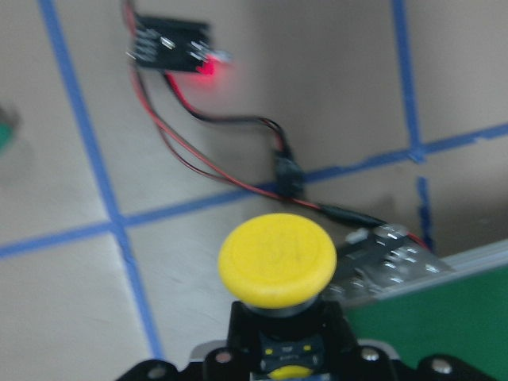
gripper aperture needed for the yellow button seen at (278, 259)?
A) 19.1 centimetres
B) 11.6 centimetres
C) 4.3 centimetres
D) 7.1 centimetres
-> C
